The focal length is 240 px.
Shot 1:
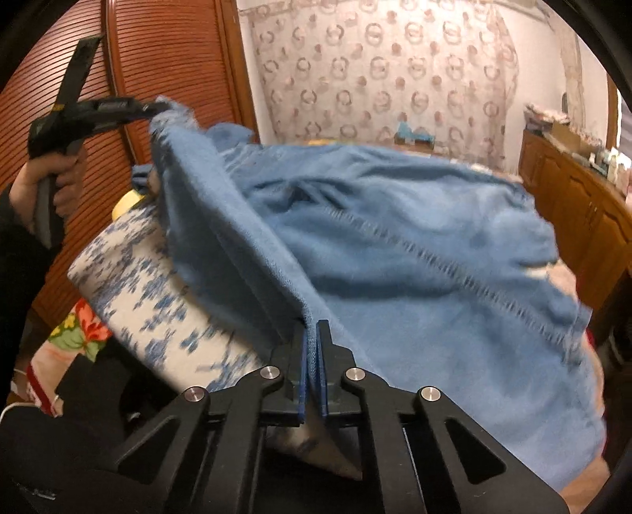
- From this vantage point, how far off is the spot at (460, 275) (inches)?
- approximately 6.2in
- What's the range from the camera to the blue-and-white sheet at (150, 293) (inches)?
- approximately 8.1in
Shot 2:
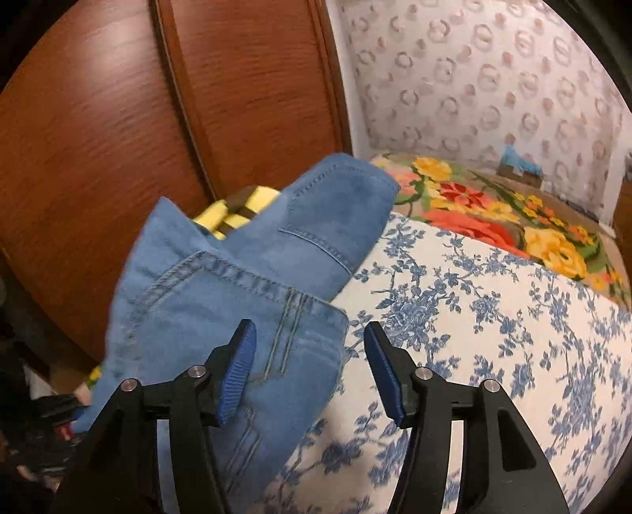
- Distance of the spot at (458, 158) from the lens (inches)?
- approximately 59.4in
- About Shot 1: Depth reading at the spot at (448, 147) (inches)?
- approximately 64.1in
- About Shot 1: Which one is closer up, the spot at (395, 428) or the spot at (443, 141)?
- the spot at (395, 428)
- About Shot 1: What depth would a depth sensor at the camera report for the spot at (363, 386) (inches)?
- approximately 2.7in
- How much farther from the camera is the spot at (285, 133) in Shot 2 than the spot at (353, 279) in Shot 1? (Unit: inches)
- 26.8in
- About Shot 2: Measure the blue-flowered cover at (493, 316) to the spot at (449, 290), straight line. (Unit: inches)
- approximately 2.3in
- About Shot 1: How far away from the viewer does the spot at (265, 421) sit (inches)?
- approximately 2.6in
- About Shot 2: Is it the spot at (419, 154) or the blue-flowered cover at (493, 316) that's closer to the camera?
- the blue-flowered cover at (493, 316)
